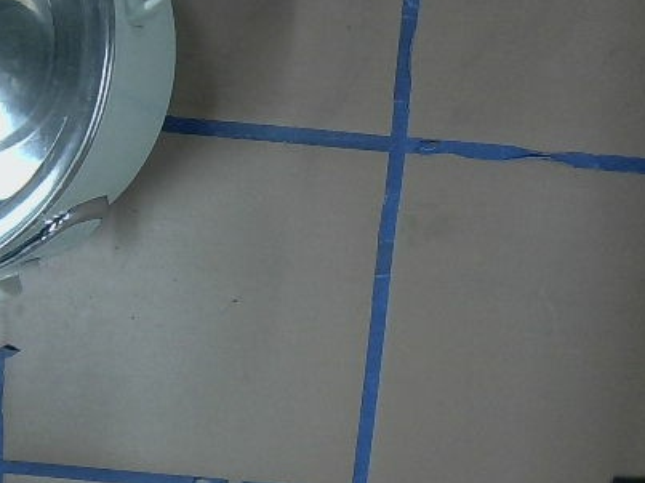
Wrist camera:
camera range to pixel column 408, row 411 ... 49.3 cm
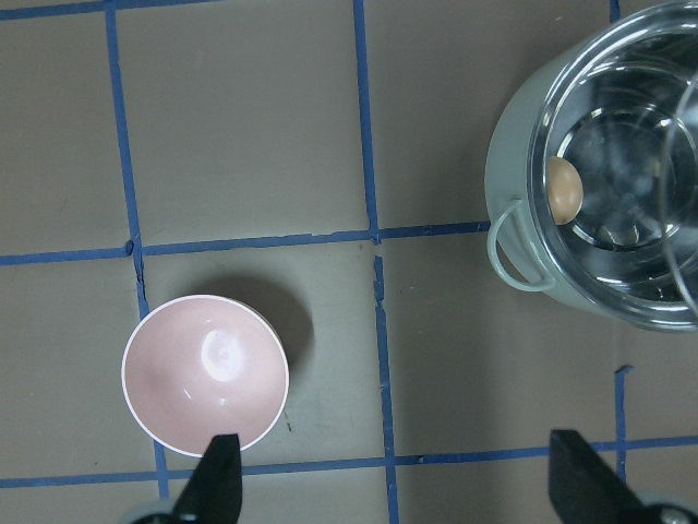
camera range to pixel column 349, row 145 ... 49.7 cm
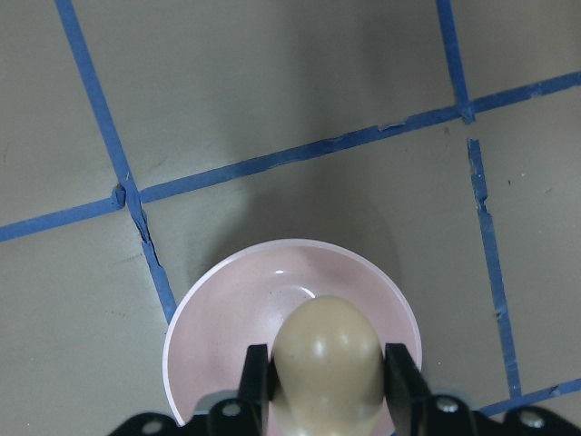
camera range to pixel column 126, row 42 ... 27.0 cm
